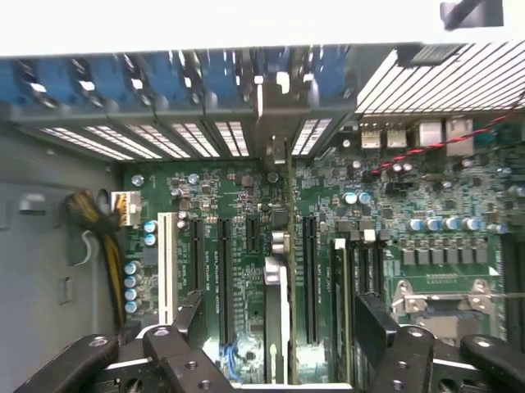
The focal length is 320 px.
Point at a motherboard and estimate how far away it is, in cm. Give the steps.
Pixel: (396, 224)
Endpoints: (128, 261), (501, 248)
Apparent size = sqrt((501 - 128)^2 + (261 - 248)^2) = 373 px
Actual size ≈ 27.5 cm
Depth = focal length * actual size / apparent size = 320 * 27.5 / 373 = 23.6 cm
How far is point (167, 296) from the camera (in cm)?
22.7
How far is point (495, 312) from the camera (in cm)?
23.1
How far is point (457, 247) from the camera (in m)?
0.234
